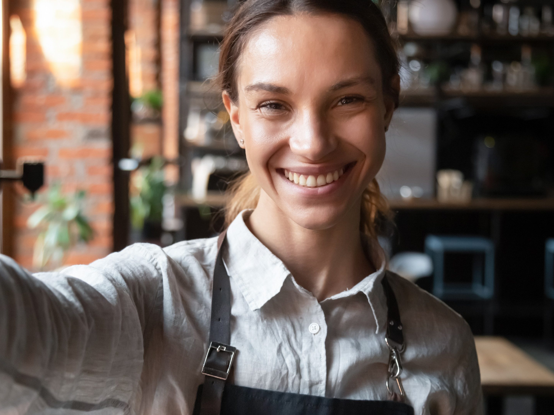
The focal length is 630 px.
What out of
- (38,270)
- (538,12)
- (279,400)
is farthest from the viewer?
(538,12)

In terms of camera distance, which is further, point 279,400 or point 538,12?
point 538,12

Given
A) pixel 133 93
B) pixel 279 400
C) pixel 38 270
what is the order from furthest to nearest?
pixel 133 93
pixel 38 270
pixel 279 400

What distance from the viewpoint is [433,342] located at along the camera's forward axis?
112 centimetres

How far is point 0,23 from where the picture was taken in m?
3.05

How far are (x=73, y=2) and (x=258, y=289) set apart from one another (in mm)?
2892

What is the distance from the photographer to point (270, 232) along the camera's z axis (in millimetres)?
1122

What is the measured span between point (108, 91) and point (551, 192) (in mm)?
4931

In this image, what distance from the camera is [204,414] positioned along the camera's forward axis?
3.08ft

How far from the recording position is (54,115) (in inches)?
134

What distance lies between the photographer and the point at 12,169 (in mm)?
3320

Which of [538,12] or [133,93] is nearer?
[133,93]

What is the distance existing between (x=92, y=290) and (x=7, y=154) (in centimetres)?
288

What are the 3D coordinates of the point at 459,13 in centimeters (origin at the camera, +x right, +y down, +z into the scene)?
(187, -199, 646)

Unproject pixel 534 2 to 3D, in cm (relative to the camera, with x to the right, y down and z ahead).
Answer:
(258, -206, 632)

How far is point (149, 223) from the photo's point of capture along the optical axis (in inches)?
175

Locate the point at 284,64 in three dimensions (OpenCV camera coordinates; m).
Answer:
(0.01, -0.22, 0.96)

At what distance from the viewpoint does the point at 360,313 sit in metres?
1.08

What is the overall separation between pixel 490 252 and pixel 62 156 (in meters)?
3.89

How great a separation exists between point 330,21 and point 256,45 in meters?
0.12

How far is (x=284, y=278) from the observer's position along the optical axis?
1.04 meters

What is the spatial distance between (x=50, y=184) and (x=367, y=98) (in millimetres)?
2750

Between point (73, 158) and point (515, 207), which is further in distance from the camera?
point (515, 207)
